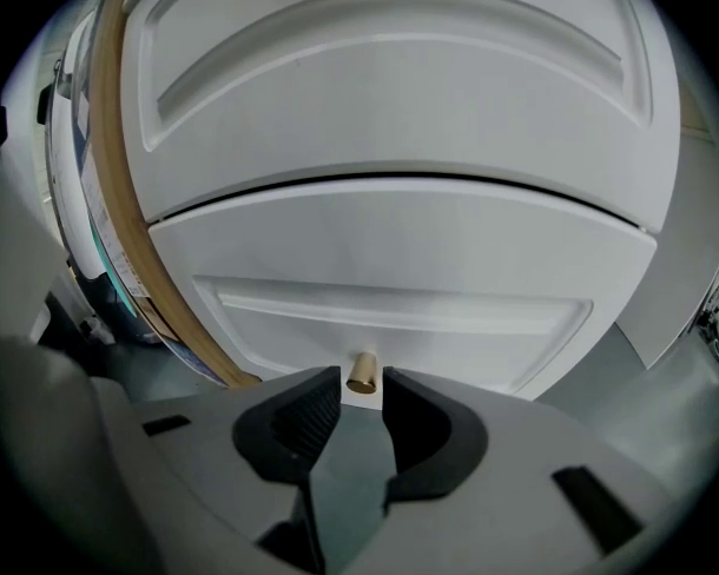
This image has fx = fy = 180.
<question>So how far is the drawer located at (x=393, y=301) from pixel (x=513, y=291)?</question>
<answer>approximately 0.063 metres</answer>
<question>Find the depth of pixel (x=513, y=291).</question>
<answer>approximately 0.073 metres</answer>
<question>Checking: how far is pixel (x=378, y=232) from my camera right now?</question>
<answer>approximately 0.067 metres</answer>
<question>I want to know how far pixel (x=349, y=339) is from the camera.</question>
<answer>approximately 0.122 metres</answer>
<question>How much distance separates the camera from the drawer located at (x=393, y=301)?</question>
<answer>approximately 0.094 metres</answer>
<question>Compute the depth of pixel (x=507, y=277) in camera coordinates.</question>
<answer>approximately 0.069 metres</answer>
